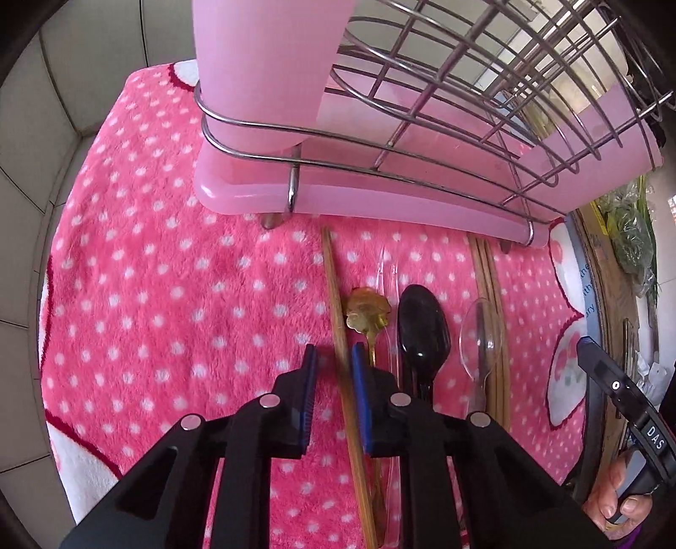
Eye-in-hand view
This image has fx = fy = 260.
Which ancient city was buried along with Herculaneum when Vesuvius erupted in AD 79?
Pompeii
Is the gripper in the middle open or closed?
Slightly open
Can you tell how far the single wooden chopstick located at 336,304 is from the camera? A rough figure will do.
approx. 0.14 m
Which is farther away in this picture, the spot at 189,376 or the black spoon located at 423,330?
the black spoon located at 423,330
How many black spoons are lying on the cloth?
There is one black spoon on the cloth.
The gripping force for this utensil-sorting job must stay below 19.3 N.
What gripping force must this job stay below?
The gripping force must stay below 19.3 N.
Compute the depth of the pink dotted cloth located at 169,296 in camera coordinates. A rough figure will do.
approx. 0.11 m
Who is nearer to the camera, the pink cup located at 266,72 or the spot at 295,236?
the pink cup located at 266,72
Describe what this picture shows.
A black gripper reaches over some utensils laid out on a pink dotted cloth, in front of a pink holder with a metal wire rack.
